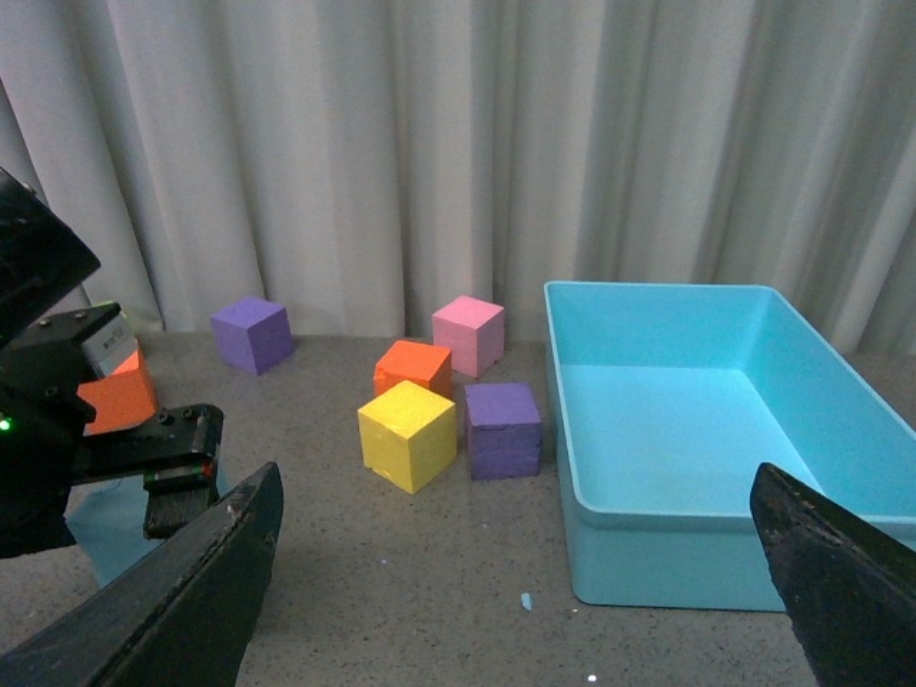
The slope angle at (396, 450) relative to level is 88 deg.
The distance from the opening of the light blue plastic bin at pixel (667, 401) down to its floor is 10 centimeters.
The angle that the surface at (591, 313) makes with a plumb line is 2 deg.
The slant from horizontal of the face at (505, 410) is 1 deg.
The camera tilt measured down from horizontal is 30 deg.
